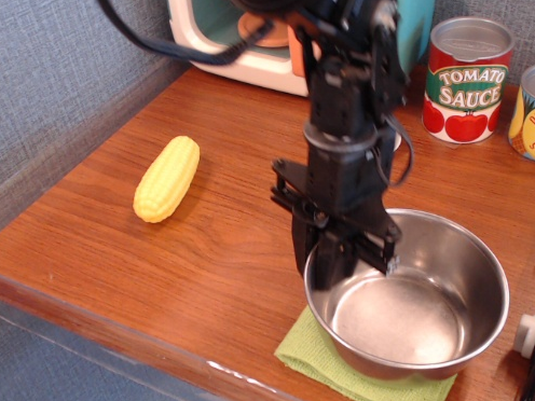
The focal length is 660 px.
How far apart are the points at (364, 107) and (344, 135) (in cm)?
1.7
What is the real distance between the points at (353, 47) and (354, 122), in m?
0.05
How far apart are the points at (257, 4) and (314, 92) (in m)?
0.10
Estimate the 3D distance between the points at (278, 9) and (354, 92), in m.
0.09
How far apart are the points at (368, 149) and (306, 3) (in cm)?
11.3
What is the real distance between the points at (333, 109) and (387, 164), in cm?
5.8
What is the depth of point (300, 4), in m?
0.26
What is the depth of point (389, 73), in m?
0.33
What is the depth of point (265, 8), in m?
0.24
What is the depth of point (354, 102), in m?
0.33
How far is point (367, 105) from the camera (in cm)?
34.1
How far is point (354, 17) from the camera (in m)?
0.28
